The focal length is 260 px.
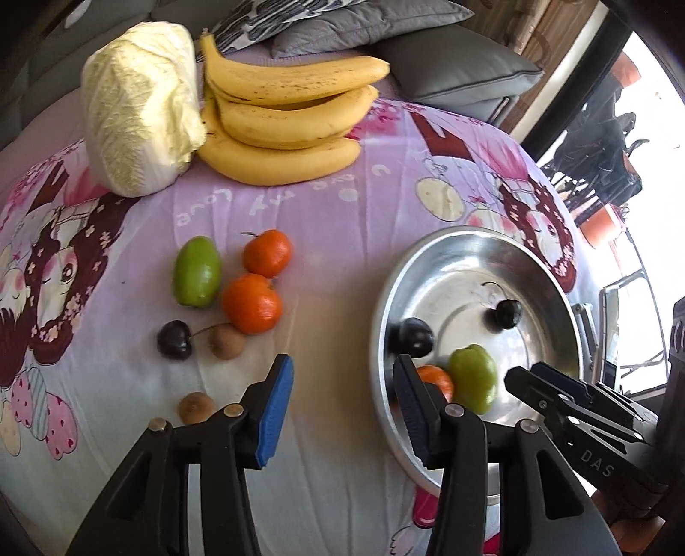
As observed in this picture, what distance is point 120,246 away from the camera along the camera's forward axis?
172 millimetres

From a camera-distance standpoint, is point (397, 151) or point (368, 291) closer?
point (368, 291)

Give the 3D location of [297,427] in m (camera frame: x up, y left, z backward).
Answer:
(-0.087, 0.028, -0.153)

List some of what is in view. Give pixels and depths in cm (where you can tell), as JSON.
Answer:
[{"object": "cabbage", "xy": [139, 107]}, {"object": "cherry", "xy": [174, 340], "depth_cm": 14.6}, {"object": "desk", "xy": [343, 240], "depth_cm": 21.1}]

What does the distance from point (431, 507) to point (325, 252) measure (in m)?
0.219

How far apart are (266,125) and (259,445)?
0.217 metres

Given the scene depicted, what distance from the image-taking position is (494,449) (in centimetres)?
6.0

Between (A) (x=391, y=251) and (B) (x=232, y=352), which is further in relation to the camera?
(A) (x=391, y=251)

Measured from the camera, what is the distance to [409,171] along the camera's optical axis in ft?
0.856

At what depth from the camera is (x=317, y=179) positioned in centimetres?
23.9

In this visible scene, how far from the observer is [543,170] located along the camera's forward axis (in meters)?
0.815

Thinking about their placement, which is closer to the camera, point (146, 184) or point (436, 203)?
point (146, 184)

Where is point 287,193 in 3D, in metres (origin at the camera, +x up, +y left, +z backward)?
(0.093, 0.050, -0.224)

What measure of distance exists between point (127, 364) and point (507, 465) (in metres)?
0.228

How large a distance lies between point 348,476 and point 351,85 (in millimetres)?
321

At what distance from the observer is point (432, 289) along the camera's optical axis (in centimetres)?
20.9

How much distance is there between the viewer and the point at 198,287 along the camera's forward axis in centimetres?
15.3

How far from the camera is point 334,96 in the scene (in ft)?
0.659
